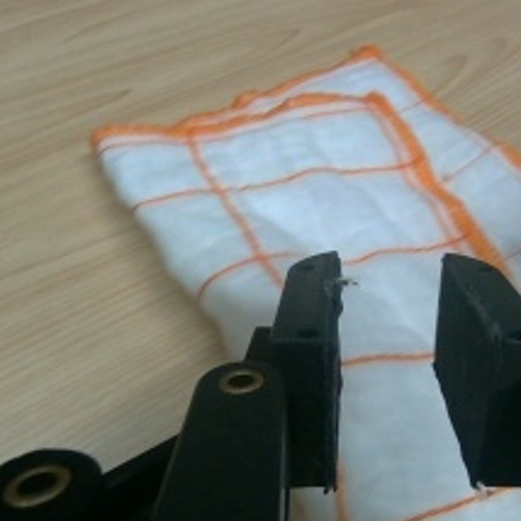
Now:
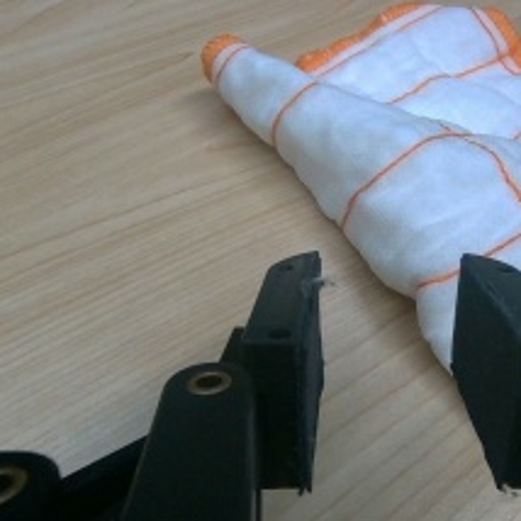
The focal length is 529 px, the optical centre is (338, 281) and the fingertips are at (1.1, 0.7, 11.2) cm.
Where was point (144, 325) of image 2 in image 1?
[72, 374]
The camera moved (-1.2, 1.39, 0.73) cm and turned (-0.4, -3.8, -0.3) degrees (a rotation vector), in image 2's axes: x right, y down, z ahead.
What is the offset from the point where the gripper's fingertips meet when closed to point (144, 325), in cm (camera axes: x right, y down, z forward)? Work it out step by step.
In image 1: (72, 374)
Lens distortion: small
Without the rotation = (72, 374) rotated by (0.4, 3.8, 0.3) degrees = (114, 366)
Parallax in y = 366 − 325 = 41 px
Pixels from centre = 366 − 281 = 85 px
Depth = (focal length × move down − pixels from centre × move ahead) ÷ parallax = (529 × 1.39 − 85 × 0.73) ÷ 41 = (735.31 − 62.05) ÷ 41 = 673.26 ÷ 41 = 16.4 cm
Right of the camera = (x − centre x) × depth ÷ focal length = (144 − 338) × 16.4 ÷ 529 = -6.0 cm
Down from the camera = (y − centre y) × depth ÷ focal length = (325 − 281) × 16.4 ÷ 529 = 1.4 cm
From the fingertips = (right, down, depth) − fingertips = (-6.0, 1.4, 16.4) − (1.1, 0.7, 11.2) = (-7.1, 0.7, 5.2) cm
Is that point where the fingertips would close? no
